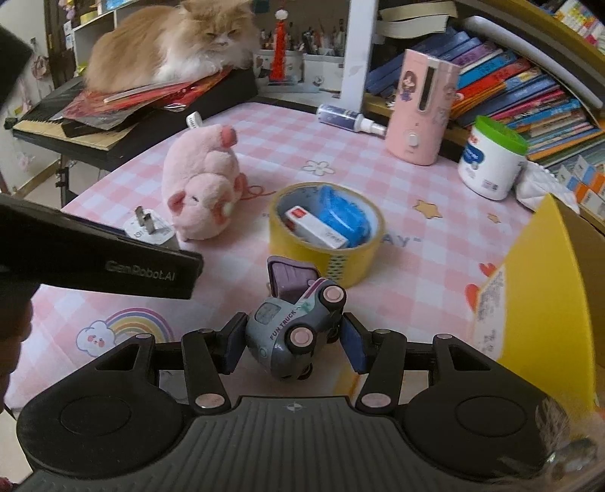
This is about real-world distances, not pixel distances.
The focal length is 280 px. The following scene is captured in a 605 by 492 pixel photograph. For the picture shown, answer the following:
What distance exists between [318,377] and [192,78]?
48.1 cm

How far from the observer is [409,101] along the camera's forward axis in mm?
313

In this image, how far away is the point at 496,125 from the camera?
30.2 cm

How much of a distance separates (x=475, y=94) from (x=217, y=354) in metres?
0.540

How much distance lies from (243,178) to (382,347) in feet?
0.739

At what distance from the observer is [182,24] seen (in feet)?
1.120

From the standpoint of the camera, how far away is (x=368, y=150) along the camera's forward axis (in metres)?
0.379

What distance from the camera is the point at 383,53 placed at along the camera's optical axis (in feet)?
1.345

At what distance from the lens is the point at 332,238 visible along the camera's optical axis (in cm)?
20.6

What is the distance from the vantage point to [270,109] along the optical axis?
47.9 cm

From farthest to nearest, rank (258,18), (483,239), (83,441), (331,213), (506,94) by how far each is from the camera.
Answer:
(258,18) → (506,94) → (483,239) → (331,213) → (83,441)

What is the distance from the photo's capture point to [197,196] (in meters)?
0.206

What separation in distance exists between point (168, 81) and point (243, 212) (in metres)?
0.340

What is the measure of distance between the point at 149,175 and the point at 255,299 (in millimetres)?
223

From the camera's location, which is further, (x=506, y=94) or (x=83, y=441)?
(x=506, y=94)

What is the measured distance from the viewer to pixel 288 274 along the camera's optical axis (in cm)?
13.9

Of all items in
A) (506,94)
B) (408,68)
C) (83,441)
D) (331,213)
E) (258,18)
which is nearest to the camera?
(83,441)

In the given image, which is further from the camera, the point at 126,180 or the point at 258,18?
the point at 258,18

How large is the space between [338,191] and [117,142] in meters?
0.353

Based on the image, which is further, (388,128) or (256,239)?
(388,128)

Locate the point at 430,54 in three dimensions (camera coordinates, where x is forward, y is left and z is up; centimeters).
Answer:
(36.6, -24.6, 34.8)

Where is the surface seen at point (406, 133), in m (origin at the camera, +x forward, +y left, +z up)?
(0.343, -0.158, 0.162)

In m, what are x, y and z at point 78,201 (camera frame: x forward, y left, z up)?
(0.272, 0.262, 0.061)
